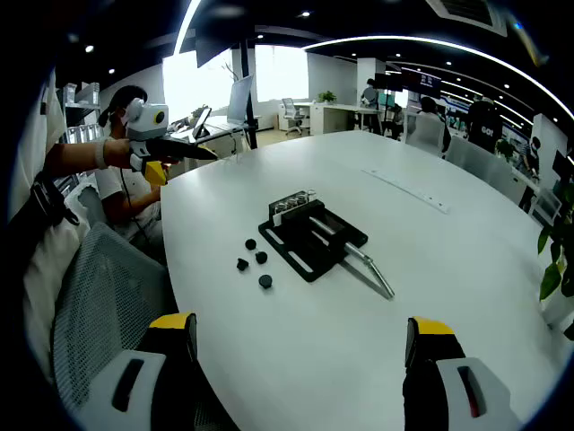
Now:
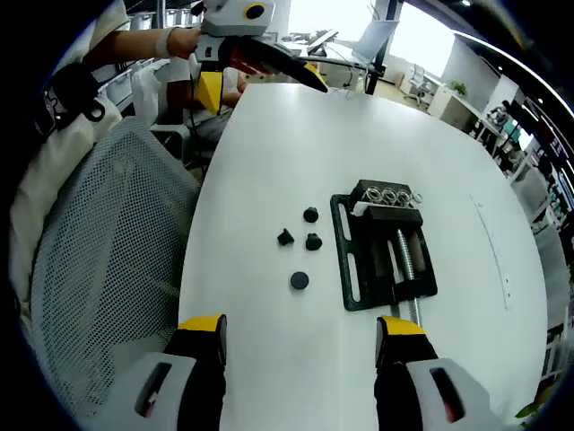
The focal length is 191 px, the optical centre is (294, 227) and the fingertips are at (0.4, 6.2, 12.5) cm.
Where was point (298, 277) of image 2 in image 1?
[264, 278]
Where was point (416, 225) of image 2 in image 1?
[321, 208]
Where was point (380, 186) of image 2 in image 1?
[283, 200]
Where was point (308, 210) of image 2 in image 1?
[247, 242]
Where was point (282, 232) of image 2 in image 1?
[238, 261]
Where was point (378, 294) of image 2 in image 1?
[322, 260]
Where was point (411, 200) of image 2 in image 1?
[308, 196]
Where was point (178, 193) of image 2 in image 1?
[153, 274]
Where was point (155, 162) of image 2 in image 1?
[128, 255]
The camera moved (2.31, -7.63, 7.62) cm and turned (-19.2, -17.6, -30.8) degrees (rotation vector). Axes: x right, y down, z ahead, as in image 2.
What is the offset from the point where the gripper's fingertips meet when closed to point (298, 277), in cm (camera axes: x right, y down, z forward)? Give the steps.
Same point in image 1: (264, 278)
Lens distortion: small
With the camera's turn undone = (264, 278) rotated by (19.2, 17.6, 30.8) degrees = (316, 209)
Parallax in y = 209 - 277 = -68 px
Pixels from centre = 209 - 227 = -18 px
Depth = (focal length × move down - pixels from centre × move ahead) / parallax = (191 × (-7.63) - (-18) × 7.62) / (-68) = (-1457.33 - (-137.16)) / (-68) = -1320.17 / (-68) = 19.4 cm
Right of the camera = (x - centre x) × depth / focal length = (298 - 294) × 19.4 / 191 = 0.4 cm
Down from the camera = (y - centre y) × depth / focal length = (277 - 227) × 19.4 / 191 = 5.1 cm
Offset = (right, down, depth) - fingertips = (0.4, 5.1, 19.4) - (0.4, 6.2, 12.5) = (0.0, -1.1, 6.9) cm
Would the fingertips close on that exact spot? no
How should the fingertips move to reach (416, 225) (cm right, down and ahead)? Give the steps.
Same point in image 1: (321, 208)
Lens distortion: large, but it mostly cancels out here
With the camera's turn undone = (321, 208) rotated by (19.2, 17.6, 30.8) degrees = (415, 174)
Parallax in y = 174 - 225 = -51 px
Pixels from centre = 174 - 227 = -53 px
Depth = (focal length × move down - pixels from centre × move ahead) / parallax = (191 × (-7.63) - (-53) × 7.62) / (-51) = (-1457.33 - (-403.86)) / (-51) = -1053.47 / (-51) = 20.7 cm
Right of the camera ≈ 15.4 cm
Down from the camera ≈ -0.2 cm
Offset = (right, down, depth) - fingertips = (15.4, -0.2, 20.7) - (0.4, 6.2, 12.5) = (15.0, -6.4, 8.2) cm
Would the fingertips close on that exact spot? no
